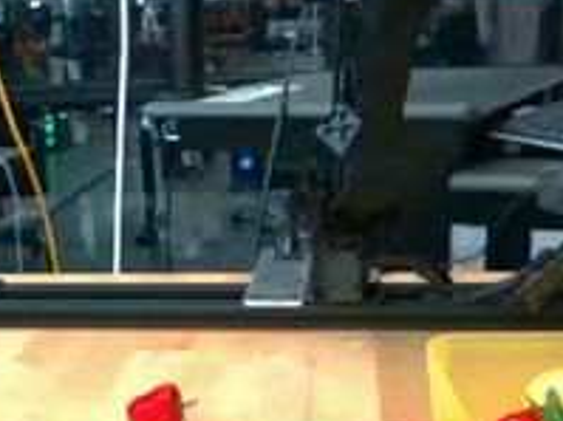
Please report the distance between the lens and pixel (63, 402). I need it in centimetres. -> 61.6 centimetres.
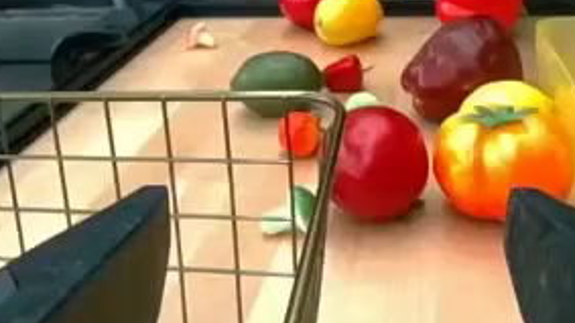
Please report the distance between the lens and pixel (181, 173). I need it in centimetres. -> 48.2 centimetres.
